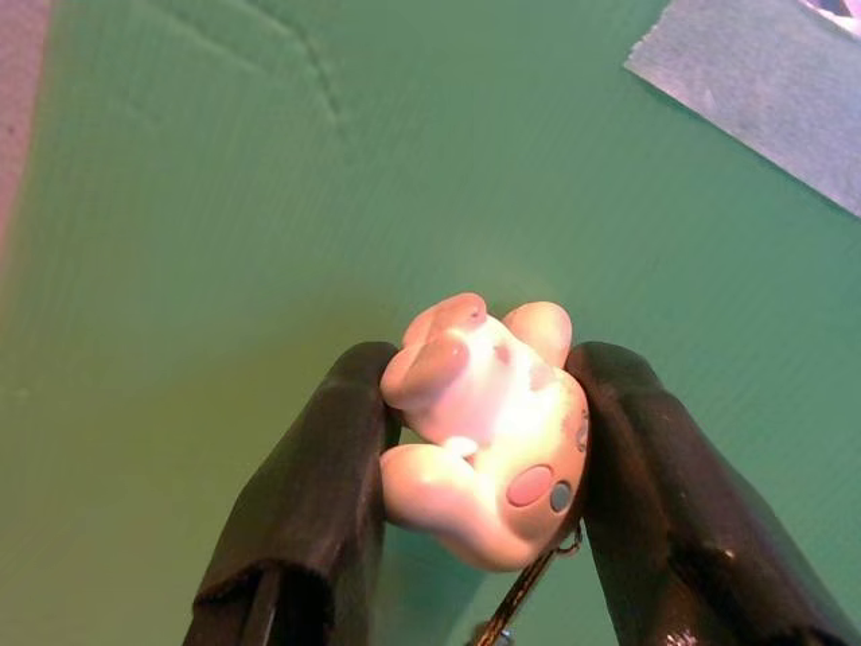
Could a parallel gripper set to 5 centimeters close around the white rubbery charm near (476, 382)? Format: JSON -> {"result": true}
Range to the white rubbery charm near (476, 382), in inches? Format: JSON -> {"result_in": 3.0}
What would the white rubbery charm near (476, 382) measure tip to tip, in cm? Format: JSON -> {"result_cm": 3.8}
